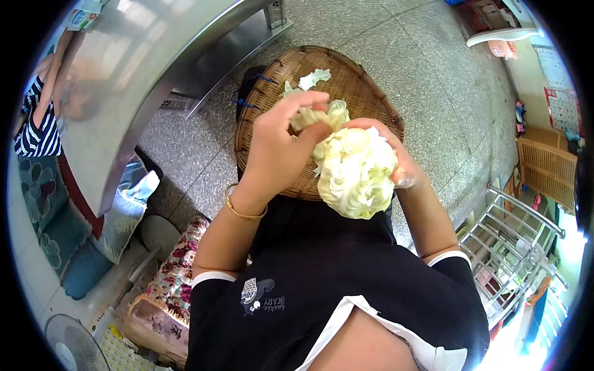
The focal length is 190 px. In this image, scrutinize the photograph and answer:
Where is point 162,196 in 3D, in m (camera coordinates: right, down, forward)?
(-0.768, 0.021, 0.865)

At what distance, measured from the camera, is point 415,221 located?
290 mm

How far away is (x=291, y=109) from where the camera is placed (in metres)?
0.17

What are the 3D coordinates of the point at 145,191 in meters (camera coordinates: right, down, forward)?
(-0.655, -0.004, 0.608)

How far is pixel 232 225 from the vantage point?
241 millimetres

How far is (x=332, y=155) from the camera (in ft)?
0.65

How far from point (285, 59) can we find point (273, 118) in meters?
0.22

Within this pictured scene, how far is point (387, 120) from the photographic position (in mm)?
331

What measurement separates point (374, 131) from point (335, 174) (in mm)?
65

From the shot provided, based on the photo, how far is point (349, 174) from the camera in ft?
0.61

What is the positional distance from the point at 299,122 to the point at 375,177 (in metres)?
0.11

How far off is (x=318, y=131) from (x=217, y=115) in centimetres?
74.5

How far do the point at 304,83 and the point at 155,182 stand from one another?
2.484 feet

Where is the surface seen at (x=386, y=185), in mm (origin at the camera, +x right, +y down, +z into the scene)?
(93, -8, 192)

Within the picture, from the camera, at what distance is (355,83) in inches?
12.63

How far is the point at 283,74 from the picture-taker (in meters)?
0.32

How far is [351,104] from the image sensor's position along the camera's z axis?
35.4cm

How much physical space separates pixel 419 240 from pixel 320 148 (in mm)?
259
